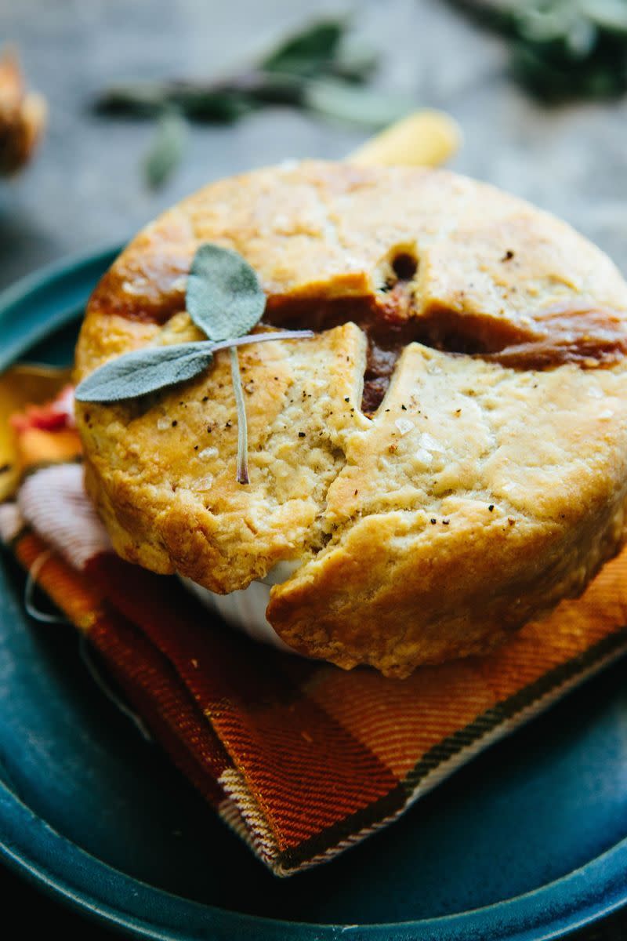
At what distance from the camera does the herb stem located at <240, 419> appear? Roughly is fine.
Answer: Maybe 279mm.
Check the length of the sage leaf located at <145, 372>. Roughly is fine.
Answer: Roughly 29mm at its longest.
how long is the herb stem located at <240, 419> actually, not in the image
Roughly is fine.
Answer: About 27mm, I think.
